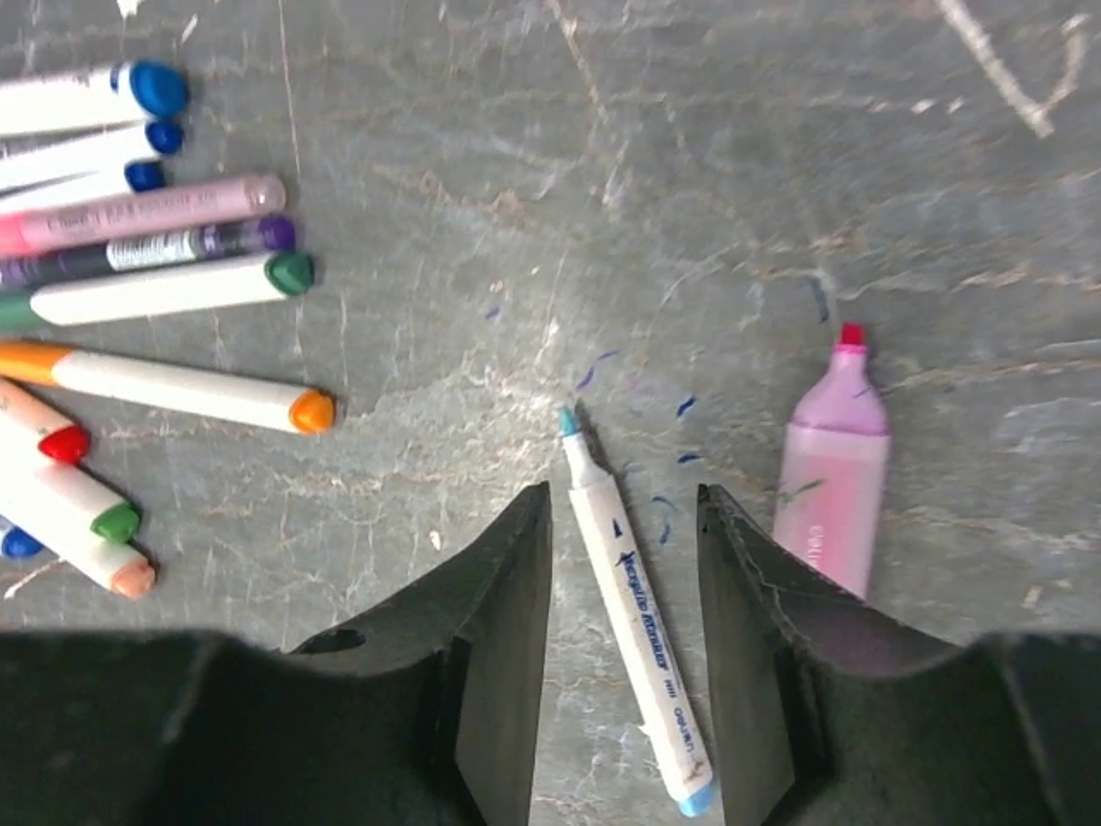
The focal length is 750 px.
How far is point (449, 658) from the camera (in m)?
0.067
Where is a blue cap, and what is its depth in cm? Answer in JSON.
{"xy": [157, 86], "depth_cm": 20.6}
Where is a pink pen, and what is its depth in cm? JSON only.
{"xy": [42, 231], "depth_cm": 21.7}
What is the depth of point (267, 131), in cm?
21.3
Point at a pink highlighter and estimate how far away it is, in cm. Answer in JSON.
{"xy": [836, 443], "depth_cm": 17.1}
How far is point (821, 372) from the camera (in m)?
0.184
